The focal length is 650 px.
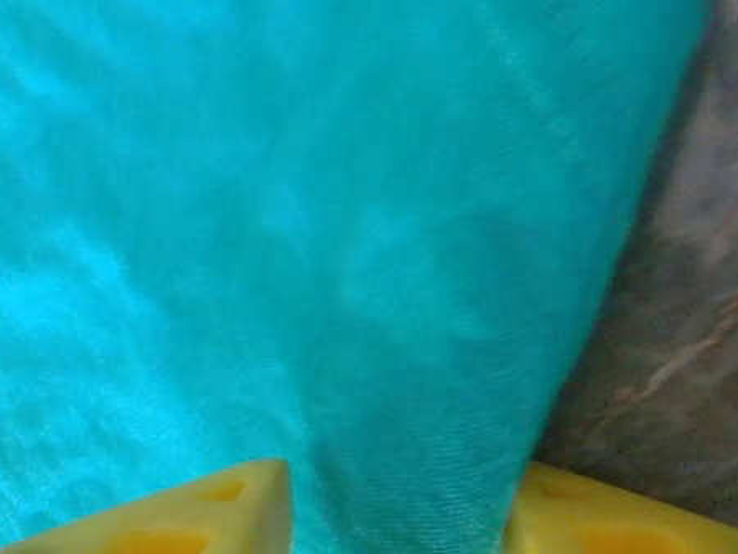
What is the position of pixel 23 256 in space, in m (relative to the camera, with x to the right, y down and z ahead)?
(-0.079, -0.005, 0.149)

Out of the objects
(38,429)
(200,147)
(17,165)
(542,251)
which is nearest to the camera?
(542,251)

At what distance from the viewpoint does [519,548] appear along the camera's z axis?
0.236 ft

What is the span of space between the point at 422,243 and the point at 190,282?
53 millimetres

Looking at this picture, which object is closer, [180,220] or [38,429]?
[180,220]

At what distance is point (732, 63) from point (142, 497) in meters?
0.140

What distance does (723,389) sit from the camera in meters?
0.074

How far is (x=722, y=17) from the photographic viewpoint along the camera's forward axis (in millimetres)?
64

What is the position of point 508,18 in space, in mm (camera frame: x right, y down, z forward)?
(16, -29, 70)

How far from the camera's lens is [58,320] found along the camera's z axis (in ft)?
0.483

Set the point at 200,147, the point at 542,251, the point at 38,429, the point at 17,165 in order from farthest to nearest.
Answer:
the point at 38,429
the point at 17,165
the point at 200,147
the point at 542,251

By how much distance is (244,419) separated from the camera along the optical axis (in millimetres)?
112

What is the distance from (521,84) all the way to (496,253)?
2.0 centimetres

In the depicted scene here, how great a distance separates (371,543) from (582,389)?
0.038 m

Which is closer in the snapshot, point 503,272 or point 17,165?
point 503,272

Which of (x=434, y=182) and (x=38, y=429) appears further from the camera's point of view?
(x=38, y=429)

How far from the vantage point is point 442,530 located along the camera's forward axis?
0.285 feet

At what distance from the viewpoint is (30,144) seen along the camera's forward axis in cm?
13.9

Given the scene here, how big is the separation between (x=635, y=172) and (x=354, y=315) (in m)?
0.042

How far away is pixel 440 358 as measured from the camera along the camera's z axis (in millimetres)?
83

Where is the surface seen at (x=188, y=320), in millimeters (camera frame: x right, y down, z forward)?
(-33, 8, 118)

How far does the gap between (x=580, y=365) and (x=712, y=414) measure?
0.053 feet

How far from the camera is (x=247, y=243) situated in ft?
0.348
